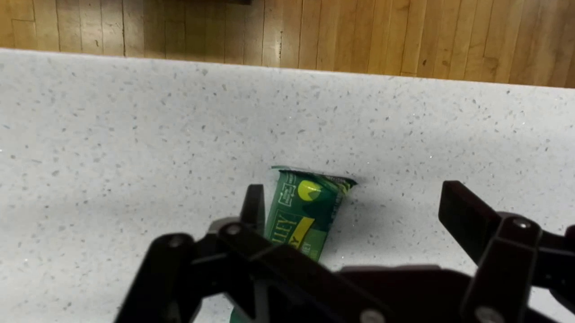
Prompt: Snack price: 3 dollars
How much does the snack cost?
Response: 3 dollars

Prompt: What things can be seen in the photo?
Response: green wrapped packet, speckled countertop, wooden floor, black gripper

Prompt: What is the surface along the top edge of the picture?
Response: a wooden floor

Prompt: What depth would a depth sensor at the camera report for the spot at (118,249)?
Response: about 22.1cm

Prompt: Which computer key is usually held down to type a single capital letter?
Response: the Shift key

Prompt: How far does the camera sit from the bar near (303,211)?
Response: about 21.0cm

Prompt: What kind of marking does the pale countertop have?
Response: It is covered in small grey specks.

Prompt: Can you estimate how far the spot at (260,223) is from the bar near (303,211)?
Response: about 8.5cm

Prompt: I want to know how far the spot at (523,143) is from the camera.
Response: about 24.7cm

